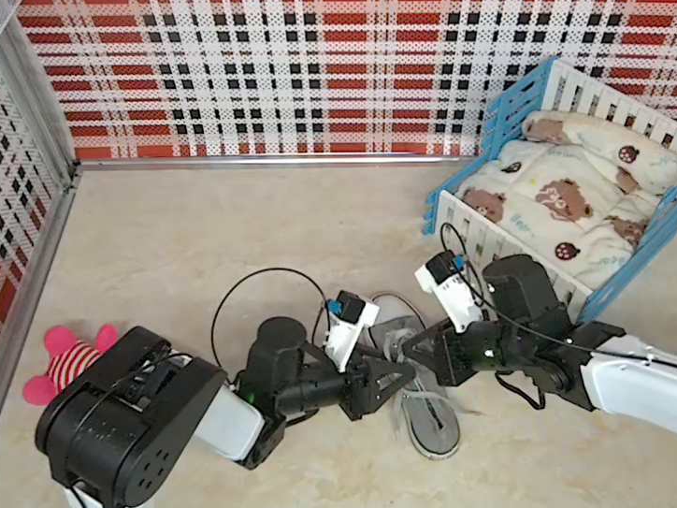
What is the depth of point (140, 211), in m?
1.158
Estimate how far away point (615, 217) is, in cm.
103.7
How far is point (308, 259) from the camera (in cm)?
110.0
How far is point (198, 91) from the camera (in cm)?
119.0
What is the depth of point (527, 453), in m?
0.899
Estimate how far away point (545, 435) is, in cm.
91.7
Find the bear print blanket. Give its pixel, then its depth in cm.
(583, 194), 104.1 cm
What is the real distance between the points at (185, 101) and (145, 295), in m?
0.359
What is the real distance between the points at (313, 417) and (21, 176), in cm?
67.2
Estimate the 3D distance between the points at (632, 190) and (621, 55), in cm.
22.8
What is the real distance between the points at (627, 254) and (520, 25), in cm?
39.3
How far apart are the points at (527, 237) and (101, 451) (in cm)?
68.6
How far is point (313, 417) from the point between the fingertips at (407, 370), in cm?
13.7
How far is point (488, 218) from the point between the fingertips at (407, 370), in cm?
27.6
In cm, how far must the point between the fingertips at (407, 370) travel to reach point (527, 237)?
27.7
